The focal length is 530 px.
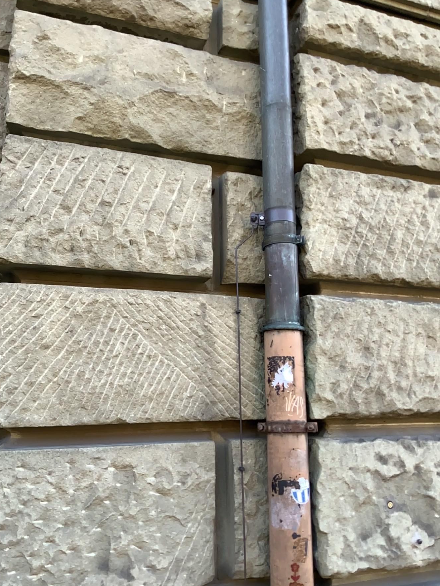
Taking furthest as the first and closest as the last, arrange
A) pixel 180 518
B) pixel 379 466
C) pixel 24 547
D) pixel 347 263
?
pixel 347 263 > pixel 379 466 > pixel 180 518 > pixel 24 547

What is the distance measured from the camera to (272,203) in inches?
77.5

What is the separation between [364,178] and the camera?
6.80ft

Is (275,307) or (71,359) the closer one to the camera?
(71,359)

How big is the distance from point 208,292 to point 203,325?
0.17 metres

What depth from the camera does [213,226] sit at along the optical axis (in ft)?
6.44

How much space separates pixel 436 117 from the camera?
2293 mm

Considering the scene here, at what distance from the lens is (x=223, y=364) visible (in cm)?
185

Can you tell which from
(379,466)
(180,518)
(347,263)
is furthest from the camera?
(347,263)

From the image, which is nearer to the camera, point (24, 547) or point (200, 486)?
point (24, 547)

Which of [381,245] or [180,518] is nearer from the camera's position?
[180,518]

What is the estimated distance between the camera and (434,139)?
225 centimetres

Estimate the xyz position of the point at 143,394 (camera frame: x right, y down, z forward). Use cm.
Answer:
(-25, 33, 173)

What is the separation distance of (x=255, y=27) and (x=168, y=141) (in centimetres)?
67

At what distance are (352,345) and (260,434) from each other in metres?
0.45

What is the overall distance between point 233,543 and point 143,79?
1694 millimetres

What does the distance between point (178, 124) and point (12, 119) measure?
1.95ft

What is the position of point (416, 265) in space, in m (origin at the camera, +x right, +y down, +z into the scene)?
(0.78, -0.11, 2.07)

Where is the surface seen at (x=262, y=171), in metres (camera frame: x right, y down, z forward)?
(0.16, -0.46, 2.00)

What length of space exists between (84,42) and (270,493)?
175cm

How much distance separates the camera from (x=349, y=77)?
2.18 metres

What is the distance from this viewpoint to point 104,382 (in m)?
1.69

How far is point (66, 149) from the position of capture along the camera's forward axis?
1812mm
